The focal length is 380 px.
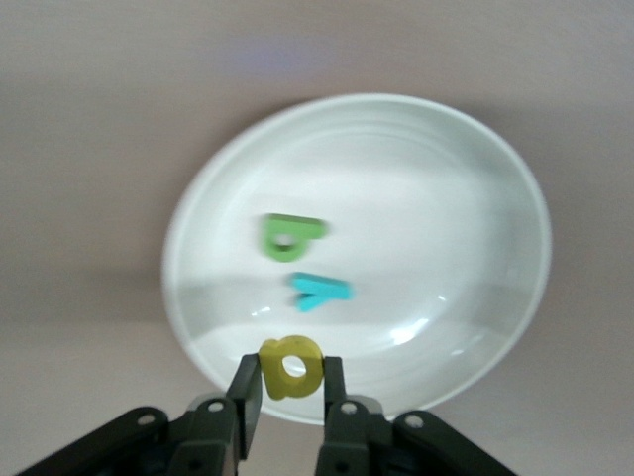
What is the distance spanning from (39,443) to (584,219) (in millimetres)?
384

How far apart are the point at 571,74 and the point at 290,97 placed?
0.139 metres

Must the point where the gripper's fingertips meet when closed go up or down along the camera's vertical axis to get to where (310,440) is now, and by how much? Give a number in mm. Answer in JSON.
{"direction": "down", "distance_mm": 90}

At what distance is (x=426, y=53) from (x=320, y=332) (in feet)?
0.534

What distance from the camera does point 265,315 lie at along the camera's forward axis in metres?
0.225

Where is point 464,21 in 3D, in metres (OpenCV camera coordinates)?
(0.066, -0.100, 0.174)

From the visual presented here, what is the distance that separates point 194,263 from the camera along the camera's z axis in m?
0.197

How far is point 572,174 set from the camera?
0.210m

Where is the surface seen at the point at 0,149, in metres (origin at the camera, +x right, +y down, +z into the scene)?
(-0.151, -0.043, 0.180)

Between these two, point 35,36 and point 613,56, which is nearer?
point 35,36

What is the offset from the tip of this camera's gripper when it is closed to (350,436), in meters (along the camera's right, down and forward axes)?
(0.019, -0.007, -0.062)

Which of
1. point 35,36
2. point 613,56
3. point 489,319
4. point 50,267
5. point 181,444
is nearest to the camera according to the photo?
point 181,444

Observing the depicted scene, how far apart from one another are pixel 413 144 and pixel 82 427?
0.283 m

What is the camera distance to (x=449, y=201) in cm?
20.4

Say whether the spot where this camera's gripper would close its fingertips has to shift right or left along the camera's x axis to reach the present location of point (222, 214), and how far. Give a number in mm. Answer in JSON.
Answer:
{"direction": "left", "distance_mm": 38}

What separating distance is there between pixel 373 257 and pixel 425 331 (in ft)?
0.212

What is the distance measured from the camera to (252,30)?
16.8 centimetres

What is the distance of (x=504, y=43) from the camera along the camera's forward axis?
7.04 inches

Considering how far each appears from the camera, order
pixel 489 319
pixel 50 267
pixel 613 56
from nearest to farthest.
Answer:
pixel 613 56
pixel 50 267
pixel 489 319

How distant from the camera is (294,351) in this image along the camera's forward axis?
147 mm

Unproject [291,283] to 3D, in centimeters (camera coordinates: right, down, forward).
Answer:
(-1.6, 2.5, 21.7)

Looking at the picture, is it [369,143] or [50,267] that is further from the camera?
[50,267]

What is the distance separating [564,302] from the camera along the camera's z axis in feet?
0.812

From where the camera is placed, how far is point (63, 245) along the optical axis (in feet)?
0.667

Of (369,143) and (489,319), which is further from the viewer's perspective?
(489,319)

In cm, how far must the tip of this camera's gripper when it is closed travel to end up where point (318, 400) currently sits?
9.5

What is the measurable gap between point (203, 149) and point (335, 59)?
7.6 cm
